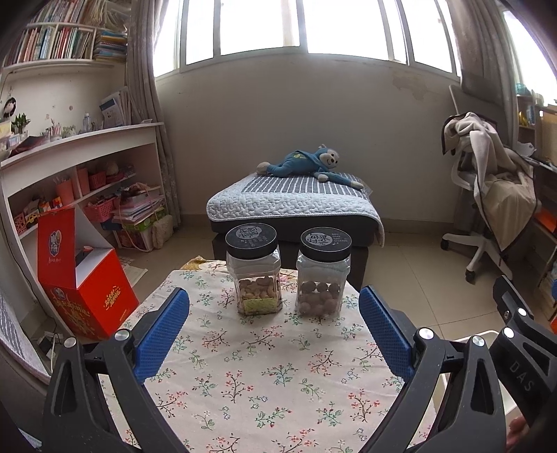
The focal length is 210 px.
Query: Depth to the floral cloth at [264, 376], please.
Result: 28.7 centimetres
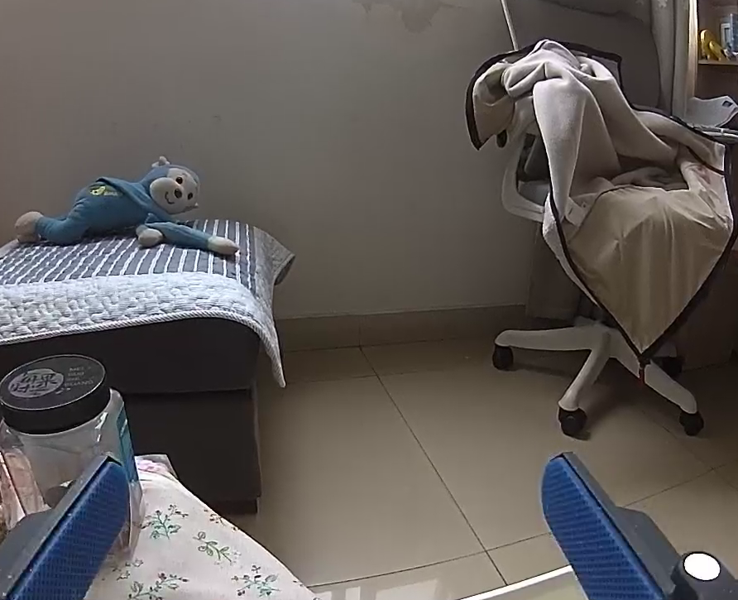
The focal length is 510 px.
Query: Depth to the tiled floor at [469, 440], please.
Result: 99.3 centimetres
